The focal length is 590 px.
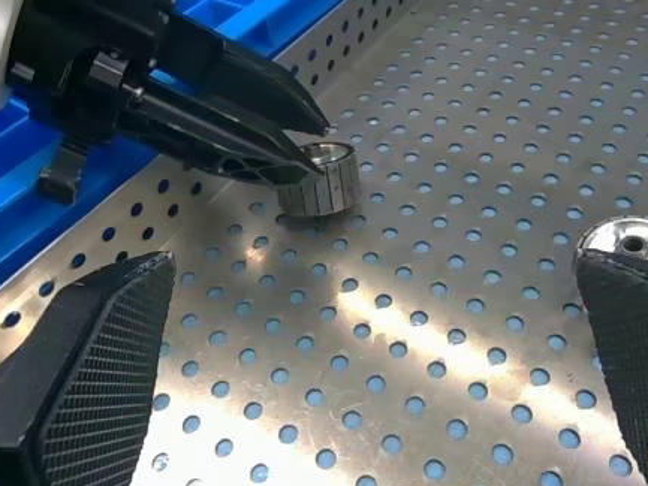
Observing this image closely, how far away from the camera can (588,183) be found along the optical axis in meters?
0.266

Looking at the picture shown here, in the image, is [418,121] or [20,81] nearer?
[20,81]

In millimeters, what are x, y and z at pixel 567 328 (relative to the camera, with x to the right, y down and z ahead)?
(89, 31, 220)

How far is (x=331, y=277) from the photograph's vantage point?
0.798 feet

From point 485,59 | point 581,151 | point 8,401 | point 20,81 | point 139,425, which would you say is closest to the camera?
point 8,401

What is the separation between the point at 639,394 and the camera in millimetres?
86

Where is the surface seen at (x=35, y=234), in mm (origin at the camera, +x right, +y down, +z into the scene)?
(-113, -4, 227)

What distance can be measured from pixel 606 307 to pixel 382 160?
0.199 m

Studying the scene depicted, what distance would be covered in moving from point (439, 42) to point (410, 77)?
3.9 cm

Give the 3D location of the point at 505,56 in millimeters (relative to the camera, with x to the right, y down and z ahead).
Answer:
(104, -107, 333)

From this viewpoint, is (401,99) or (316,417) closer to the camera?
(316,417)

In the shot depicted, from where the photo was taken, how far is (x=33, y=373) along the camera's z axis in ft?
0.212

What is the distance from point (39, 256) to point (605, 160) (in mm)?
245

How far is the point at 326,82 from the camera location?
0.331m

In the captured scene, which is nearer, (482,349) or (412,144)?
(482,349)

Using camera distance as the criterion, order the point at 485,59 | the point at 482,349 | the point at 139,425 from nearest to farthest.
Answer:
1. the point at 139,425
2. the point at 482,349
3. the point at 485,59

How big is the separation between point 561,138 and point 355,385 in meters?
0.163

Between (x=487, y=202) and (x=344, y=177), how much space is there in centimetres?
6.6

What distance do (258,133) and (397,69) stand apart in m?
0.147

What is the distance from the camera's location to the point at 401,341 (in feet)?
0.729

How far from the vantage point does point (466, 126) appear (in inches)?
11.75

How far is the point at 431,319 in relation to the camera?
0.746 ft

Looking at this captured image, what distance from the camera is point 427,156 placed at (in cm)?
28.6
